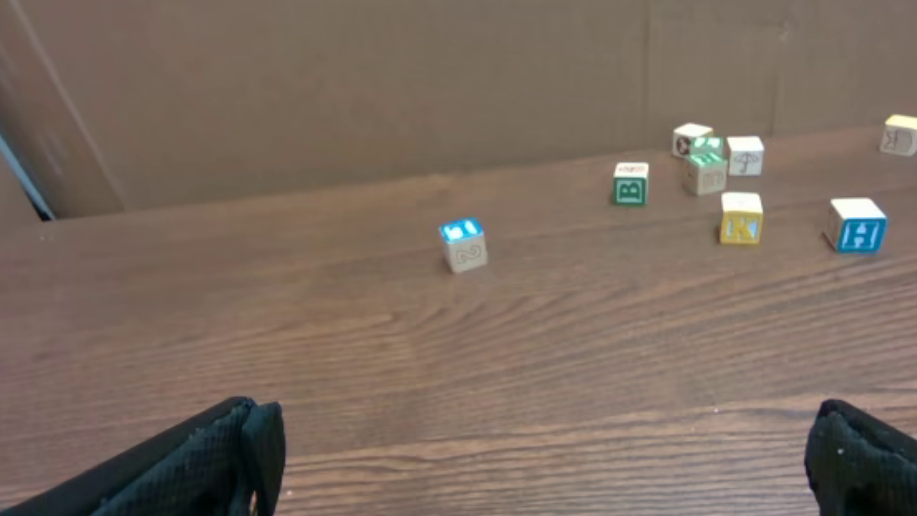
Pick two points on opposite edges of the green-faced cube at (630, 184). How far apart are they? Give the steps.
True size ≈ 3.9 cm
Edges: (630, 163), (630, 204)
Apparent size = 204 - 163 = 41 px
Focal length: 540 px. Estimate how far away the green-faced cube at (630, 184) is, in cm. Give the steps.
Depth = focal length * true size / apparent size = 540 * 3.9 / 41 = 51.4 cm
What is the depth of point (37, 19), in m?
0.566
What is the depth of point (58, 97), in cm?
61.0
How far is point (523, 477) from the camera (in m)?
0.274
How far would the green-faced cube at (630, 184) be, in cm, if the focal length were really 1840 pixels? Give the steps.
Depth = focal length * true size / apparent size = 1840 * 3.9 / 41 = 175.0 cm
